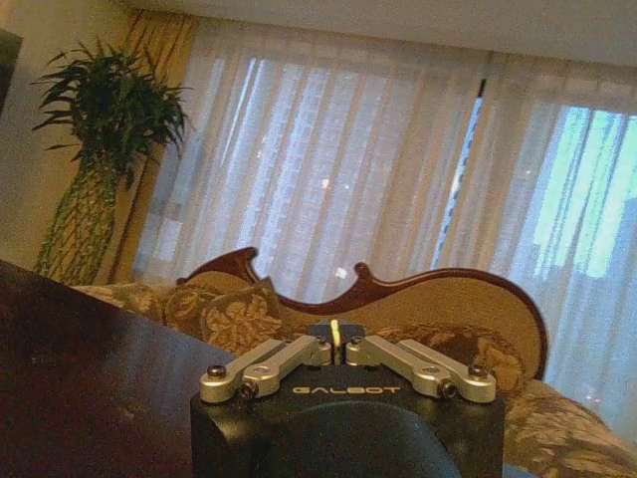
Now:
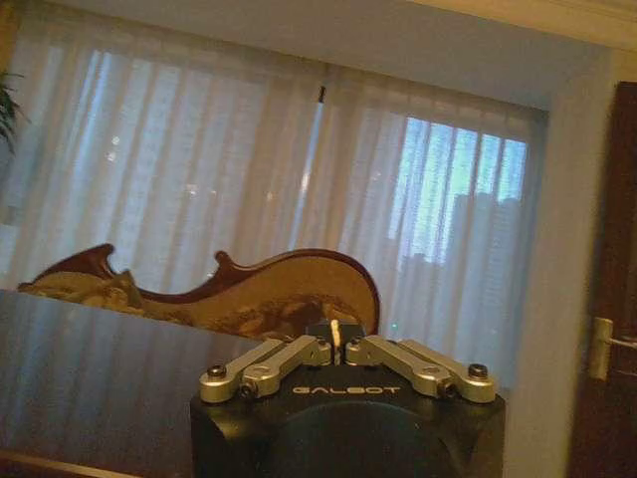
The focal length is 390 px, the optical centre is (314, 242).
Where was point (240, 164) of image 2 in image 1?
[384, 168]
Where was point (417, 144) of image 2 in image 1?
[606, 143]
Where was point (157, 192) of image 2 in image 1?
[300, 195]
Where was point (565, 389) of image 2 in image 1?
out of view
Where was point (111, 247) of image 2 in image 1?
[255, 250]
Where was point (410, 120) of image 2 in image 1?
[596, 113]
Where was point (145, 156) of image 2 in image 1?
[291, 159]
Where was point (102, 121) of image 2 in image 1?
[253, 126]
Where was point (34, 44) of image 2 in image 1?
[203, 58]
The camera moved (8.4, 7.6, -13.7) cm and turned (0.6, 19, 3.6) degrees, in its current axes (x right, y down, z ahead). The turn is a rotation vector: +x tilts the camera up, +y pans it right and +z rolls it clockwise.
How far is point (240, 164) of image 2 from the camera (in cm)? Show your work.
Same point in image 1: (384, 168)
Lens distortion: small
With the camera's turn undone = (384, 168) rotated by (-0.6, -19, -3.6) degrees = (249, 172)
Disparity in x = 249 - 240 = 9 px, too small to triangulate
Estimated depth: about 250.7 cm
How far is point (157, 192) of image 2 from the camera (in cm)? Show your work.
Same point in image 1: (300, 195)
Lens distortion: small
With the camera's turn undone = (300, 195) rotated by (-0.6, -19, -3.6) degrees = (161, 201)
Disparity in y = 201 - 192 = 9 px, too small to triangulate
Estimated depth: about 246.3 cm
